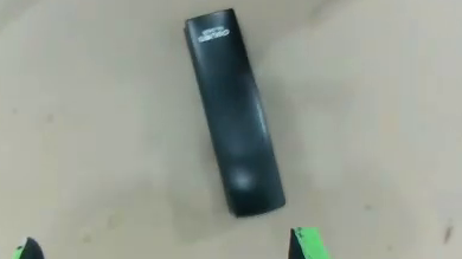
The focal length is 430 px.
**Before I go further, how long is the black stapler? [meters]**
0.108 meters

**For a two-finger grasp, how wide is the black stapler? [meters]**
0.029 meters

